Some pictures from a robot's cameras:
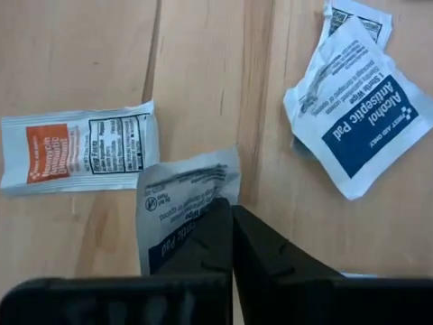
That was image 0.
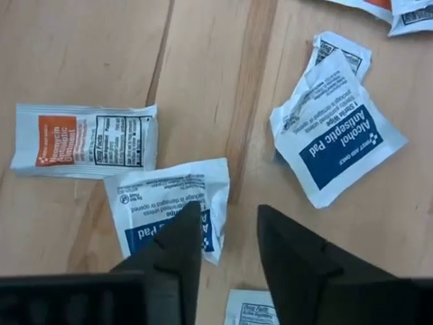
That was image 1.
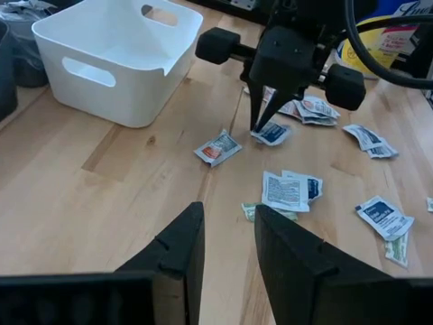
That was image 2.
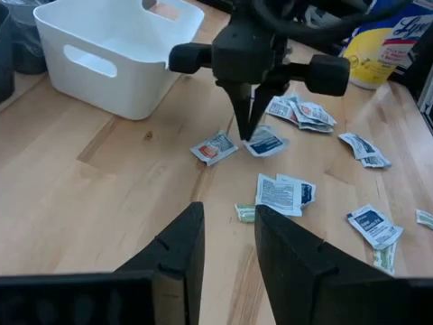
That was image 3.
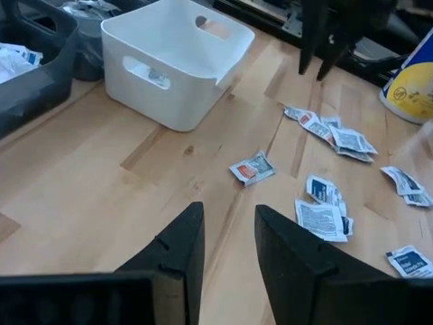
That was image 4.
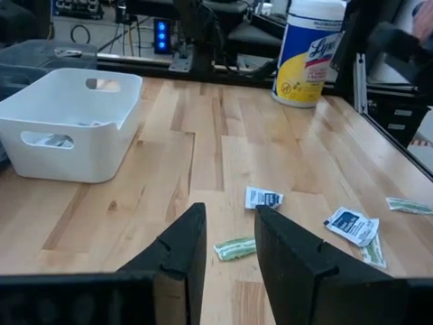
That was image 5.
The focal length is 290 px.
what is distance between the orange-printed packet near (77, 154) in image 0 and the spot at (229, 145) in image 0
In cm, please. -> 5.7
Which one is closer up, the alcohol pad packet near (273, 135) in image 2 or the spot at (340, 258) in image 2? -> spot at (340, 258) in image 2
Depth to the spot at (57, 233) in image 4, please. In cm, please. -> 23.9
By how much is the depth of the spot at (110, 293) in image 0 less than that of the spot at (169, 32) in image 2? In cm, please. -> 43.7
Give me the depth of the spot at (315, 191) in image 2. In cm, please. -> 33.9
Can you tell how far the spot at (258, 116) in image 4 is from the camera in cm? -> 44.2
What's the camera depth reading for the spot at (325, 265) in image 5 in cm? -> 6.4
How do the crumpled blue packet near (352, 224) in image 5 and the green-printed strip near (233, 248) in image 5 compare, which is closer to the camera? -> green-printed strip
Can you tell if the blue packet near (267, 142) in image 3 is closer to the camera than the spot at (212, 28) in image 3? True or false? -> True.
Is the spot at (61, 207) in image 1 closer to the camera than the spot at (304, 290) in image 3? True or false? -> False.
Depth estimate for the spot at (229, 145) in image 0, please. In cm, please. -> 11.3
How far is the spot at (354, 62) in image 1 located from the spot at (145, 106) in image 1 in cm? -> 9.3
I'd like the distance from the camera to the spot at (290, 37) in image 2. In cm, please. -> 27.2
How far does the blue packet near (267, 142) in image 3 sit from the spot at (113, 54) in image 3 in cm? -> 21.9
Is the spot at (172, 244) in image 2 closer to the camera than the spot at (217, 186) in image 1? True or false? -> True.
